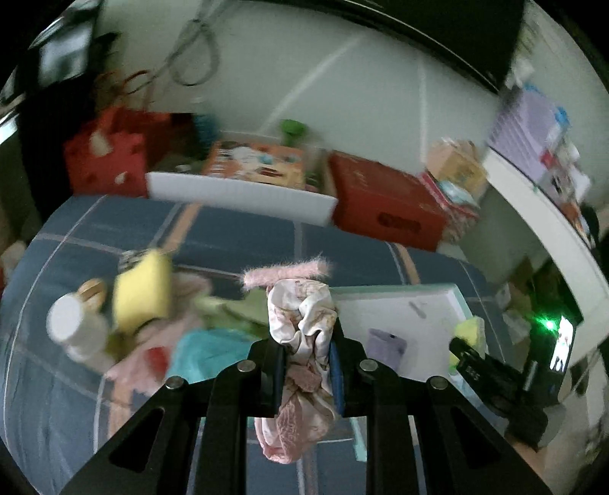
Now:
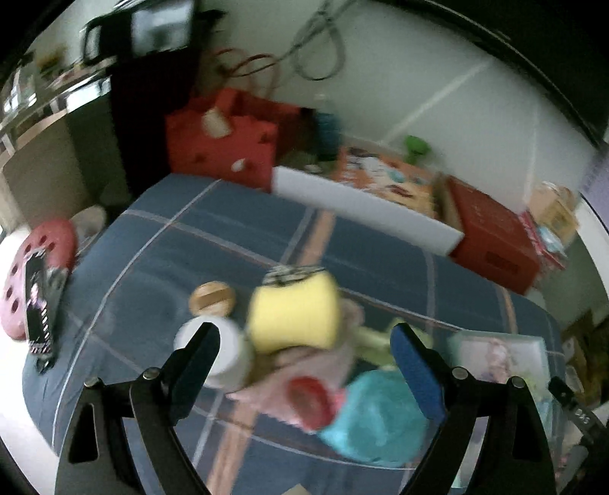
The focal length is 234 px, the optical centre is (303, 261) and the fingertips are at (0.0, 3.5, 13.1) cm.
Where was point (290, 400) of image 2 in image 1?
[153, 374]
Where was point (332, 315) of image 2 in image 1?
[160, 285]
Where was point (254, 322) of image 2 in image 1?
[115, 306]
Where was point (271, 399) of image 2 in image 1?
[137, 373]
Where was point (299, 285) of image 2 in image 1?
[138, 265]
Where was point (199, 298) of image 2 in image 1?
[80, 295]
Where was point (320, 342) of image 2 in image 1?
[156, 312]
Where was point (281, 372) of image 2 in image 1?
[141, 348]
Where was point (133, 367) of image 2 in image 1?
[44, 365]
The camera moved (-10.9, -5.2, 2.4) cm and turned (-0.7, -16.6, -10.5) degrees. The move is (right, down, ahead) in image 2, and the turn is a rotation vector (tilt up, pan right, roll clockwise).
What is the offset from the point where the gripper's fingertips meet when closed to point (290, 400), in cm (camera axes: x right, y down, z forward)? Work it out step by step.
In image 1: (153, 374)
Lens distortion: too large to triangulate
Estimated depth ~ 21.7 cm
Right of the camera ~ -1.3 cm
Down from the camera ~ 14.7 cm
From the fingertips = (right, down, depth) - fingertips = (-1.3, 14.7, 21.7) - (0.0, 3.5, 13.1) = (-1.3, 11.2, 8.6) cm
Between the fingers? no
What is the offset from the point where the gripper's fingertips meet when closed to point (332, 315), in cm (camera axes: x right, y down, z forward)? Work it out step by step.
In image 1: (160, 285)
Lens distortion: too large to triangulate
Estimated depth ~ 21.1 cm
Right of the camera = (x - centre x) * depth / focal length = (332 - 303) * 21.1 / 234 = 2.6 cm
Down from the camera = (y - centre y) * depth / focal length = (315 - 261) * 21.1 / 234 = 4.9 cm
From the fingertips = (right, down, depth) - fingertips = (2.6, 4.9, 21.1) - (0.0, 3.5, 13.1) = (2.6, 1.4, 8.0) cm
Between the fingers? no
